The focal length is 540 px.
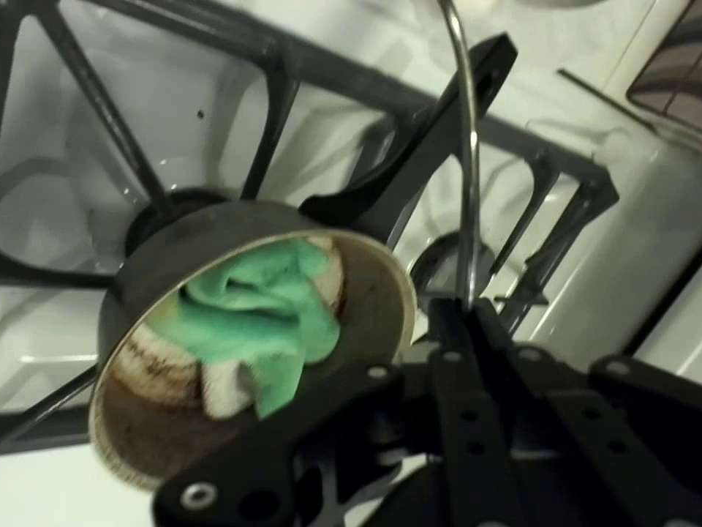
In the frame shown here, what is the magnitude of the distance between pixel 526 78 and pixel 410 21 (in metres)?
0.113

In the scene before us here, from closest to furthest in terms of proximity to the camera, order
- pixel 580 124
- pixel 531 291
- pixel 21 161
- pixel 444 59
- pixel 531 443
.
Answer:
1. pixel 531 443
2. pixel 21 161
3. pixel 444 59
4. pixel 580 124
5. pixel 531 291

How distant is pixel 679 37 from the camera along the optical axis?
377 mm

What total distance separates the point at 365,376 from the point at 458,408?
2.5 centimetres

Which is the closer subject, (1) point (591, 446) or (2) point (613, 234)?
(1) point (591, 446)

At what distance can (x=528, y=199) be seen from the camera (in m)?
0.437

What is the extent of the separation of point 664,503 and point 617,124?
0.420 m

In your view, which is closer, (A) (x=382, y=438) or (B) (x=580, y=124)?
(A) (x=382, y=438)

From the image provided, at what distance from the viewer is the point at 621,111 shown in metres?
0.420

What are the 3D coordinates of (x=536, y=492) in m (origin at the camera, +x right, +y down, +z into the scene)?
(0.030, 0.037, 0.086)

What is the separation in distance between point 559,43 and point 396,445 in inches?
12.10

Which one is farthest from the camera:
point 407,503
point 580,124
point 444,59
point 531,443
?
point 580,124

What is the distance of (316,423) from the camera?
0.334 feet

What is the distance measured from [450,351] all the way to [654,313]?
0.437 meters

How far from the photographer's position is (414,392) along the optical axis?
4.79 inches

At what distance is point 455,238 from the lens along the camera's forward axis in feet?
1.350

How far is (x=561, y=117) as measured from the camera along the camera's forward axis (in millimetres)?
392

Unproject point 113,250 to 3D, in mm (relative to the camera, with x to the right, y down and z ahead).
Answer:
(-122, -7, 281)

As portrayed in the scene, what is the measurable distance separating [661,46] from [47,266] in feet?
1.397

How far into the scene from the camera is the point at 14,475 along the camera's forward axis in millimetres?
325

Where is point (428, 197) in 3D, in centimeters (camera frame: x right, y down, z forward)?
(5.5, -4.7, 38.0)

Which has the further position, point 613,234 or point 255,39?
point 613,234

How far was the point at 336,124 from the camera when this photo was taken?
30.1cm
